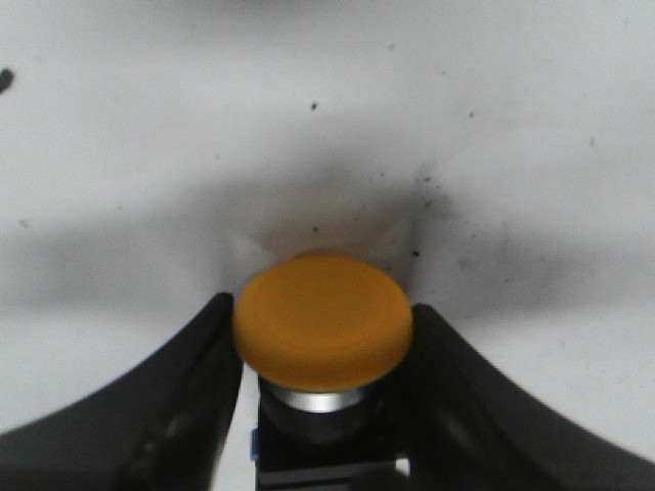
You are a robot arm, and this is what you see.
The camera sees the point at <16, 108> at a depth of 10.0 cm.
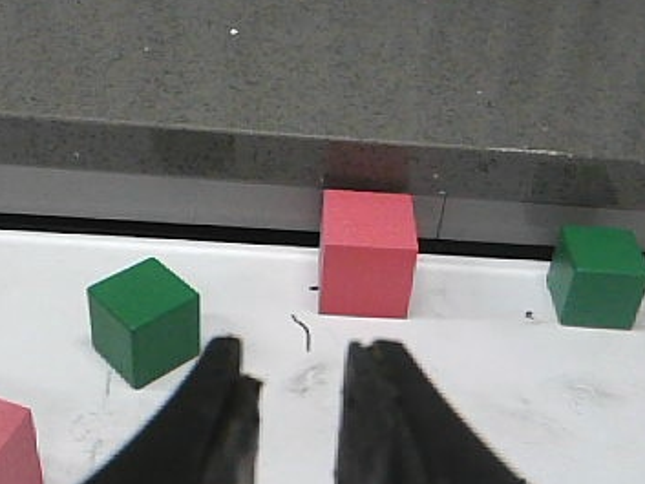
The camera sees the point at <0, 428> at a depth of 42.9 cm.
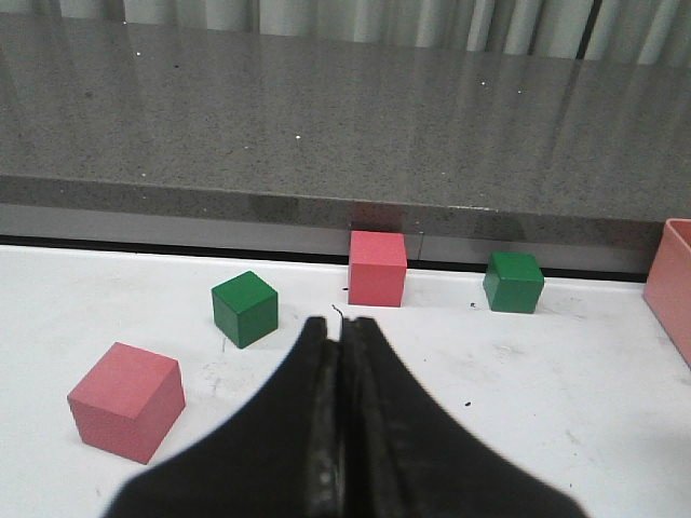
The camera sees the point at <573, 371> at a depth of 53.4 cm.
